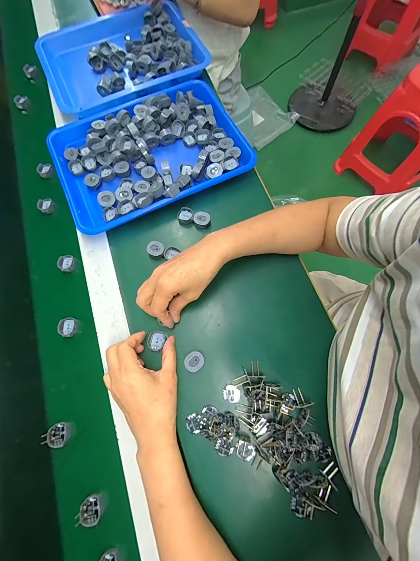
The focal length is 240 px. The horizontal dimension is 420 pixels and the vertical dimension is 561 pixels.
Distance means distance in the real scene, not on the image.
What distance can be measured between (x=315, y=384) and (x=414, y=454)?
0.414 feet

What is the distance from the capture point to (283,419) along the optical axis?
12.75 inches

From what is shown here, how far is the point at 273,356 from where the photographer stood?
0.351 m

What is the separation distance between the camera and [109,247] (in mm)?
402

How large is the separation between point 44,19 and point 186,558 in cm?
106.5

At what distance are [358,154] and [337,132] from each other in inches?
10.49

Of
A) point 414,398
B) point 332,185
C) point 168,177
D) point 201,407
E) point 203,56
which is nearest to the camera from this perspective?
point 414,398

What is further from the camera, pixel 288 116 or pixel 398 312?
pixel 288 116

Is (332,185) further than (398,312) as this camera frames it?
Yes

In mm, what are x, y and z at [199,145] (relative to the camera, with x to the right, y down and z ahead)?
(-20, -256, 450)

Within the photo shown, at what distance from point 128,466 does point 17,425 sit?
0.654 metres

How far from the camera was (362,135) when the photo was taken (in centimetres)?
106.3

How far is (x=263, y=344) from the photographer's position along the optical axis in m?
0.356

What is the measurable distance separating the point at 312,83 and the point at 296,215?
1563 mm

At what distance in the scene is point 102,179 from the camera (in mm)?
432

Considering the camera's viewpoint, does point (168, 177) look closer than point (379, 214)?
No

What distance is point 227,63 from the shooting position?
26.92 inches

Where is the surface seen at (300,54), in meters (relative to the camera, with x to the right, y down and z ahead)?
(0.469, -1.163, 1.222)

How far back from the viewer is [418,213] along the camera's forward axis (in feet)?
0.794

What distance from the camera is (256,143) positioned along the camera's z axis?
4.409 feet

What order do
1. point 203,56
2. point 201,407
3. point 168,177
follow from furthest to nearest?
point 203,56 > point 168,177 > point 201,407

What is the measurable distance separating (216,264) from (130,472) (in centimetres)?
28.9

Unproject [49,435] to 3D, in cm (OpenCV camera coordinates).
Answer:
(-21.8, 21.1, 32.3)
